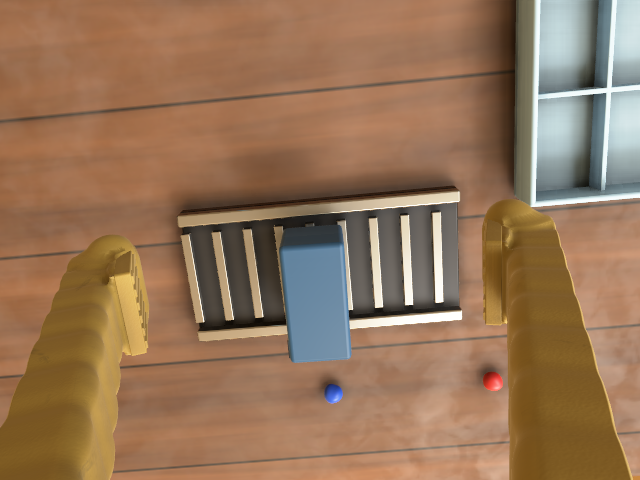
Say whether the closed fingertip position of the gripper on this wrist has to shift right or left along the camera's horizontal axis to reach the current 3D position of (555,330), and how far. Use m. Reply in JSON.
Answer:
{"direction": "right", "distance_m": 0.059}

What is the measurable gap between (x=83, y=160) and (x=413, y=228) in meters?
0.29

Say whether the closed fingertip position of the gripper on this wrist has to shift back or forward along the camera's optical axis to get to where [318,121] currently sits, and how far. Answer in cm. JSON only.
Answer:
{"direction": "forward", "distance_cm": 22.4}

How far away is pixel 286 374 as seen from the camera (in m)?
0.53

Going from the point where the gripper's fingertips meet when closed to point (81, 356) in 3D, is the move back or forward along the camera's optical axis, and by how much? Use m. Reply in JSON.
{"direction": "back", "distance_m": 0.093}

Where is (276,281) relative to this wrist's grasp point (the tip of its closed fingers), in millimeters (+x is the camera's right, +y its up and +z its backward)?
(-36, -28, -256)

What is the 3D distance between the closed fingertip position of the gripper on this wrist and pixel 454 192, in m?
0.25

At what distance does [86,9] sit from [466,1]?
301 millimetres

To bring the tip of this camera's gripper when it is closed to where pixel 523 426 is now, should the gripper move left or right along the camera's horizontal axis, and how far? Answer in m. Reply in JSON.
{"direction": "right", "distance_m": 0.041}

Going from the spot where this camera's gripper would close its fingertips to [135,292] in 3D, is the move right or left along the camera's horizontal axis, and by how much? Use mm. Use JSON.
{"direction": "left", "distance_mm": 63}

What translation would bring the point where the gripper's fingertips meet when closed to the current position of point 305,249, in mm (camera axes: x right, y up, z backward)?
(-8, 2, -177)

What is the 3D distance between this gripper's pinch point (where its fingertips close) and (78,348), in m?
0.11

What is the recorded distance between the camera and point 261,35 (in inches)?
17.24

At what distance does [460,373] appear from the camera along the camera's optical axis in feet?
1.74

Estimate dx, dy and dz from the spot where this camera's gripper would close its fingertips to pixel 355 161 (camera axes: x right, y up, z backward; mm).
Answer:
(34, 77, -234)

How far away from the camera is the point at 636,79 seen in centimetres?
44.0

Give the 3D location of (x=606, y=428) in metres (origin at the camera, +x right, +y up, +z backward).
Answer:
(0.050, -0.033, -0.096)

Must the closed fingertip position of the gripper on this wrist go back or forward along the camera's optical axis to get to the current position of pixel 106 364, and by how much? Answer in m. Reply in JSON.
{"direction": "back", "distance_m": 0.083}

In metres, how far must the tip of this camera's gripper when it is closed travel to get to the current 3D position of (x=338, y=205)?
0.23

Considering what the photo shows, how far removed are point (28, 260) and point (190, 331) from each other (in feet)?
0.52
